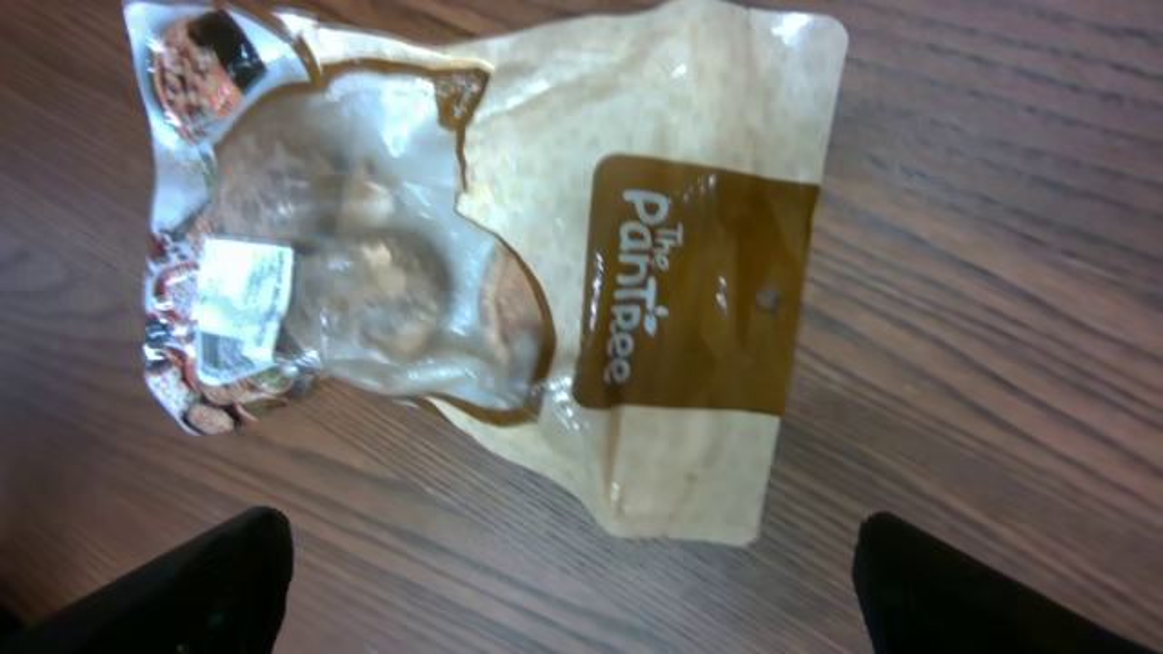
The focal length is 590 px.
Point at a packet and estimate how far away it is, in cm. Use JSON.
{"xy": [607, 320], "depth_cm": 16.2}
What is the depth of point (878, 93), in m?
0.157
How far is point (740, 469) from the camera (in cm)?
17.5
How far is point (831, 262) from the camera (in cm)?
16.8
